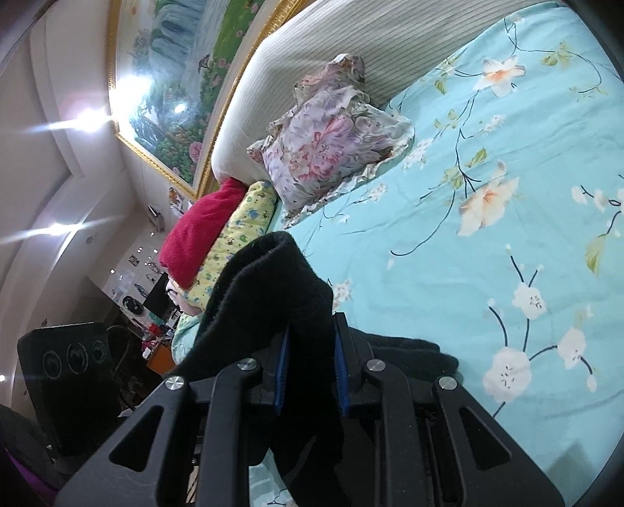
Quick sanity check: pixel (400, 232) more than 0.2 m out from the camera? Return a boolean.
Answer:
true
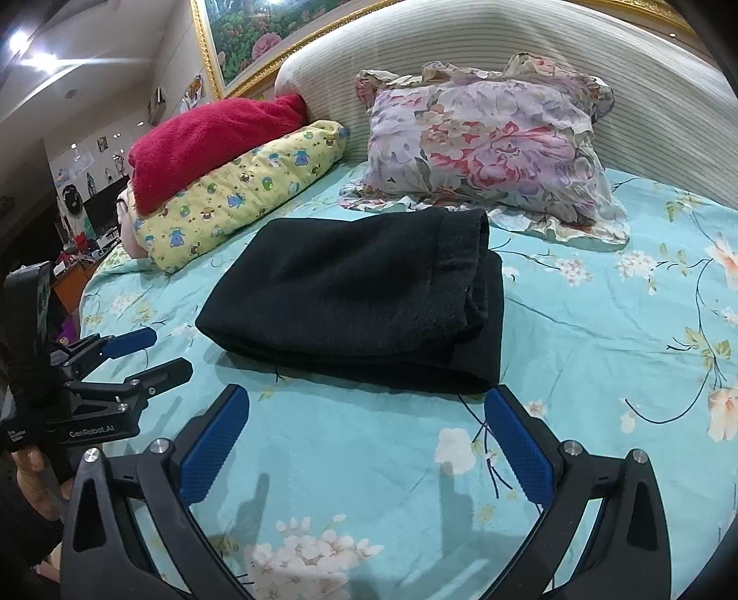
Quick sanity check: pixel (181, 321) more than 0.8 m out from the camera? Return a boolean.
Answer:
false
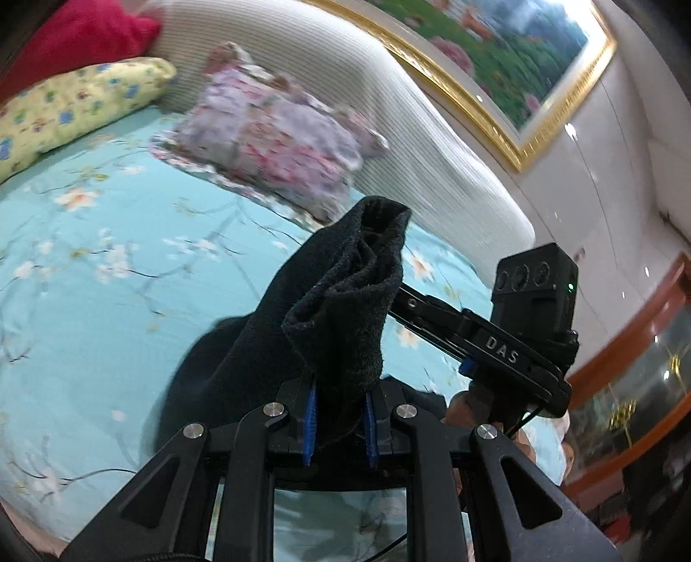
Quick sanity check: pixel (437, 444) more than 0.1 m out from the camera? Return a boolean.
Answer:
false
